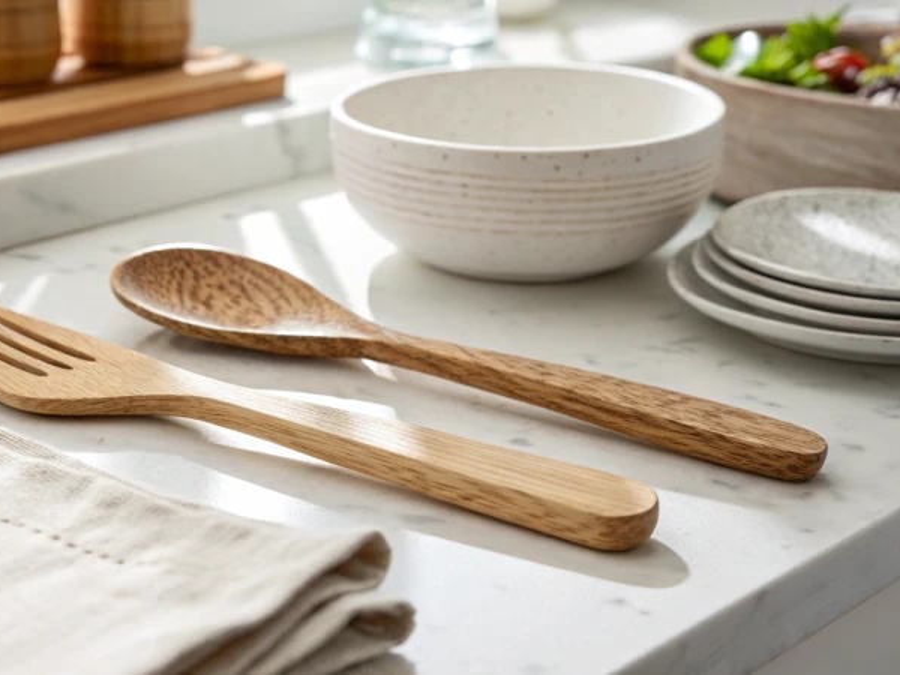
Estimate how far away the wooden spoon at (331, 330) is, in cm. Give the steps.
Edges: (110, 272), (825, 447)
True size across the view: about 40.7 cm
Apparent size = sqrt((825 - 110)^2 + (447 - 272)^2) = 736 px
Focal length: about 1330 px
Depth = focal length * true size / apparent size = 1330 * 40.7 / 736 = 73.5 cm
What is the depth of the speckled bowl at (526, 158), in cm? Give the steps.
Edges: (333, 170), (719, 170)
True size across the view: about 24.2 cm
Apparent size = 719 - 333 = 386 px
Depth = focal length * true size / apparent size = 1330 * 24.2 / 386 = 83.4 cm
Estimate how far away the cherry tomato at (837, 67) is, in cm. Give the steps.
Edges: (812, 64), (858, 84)
True size across the view: about 4.4 cm
Apparent size = sqrt((858 - 812)^2 + (84 - 64)^2) = 50 px
Depth = focal length * true size / apparent size = 1330 * 4.4 / 50 = 117.0 cm
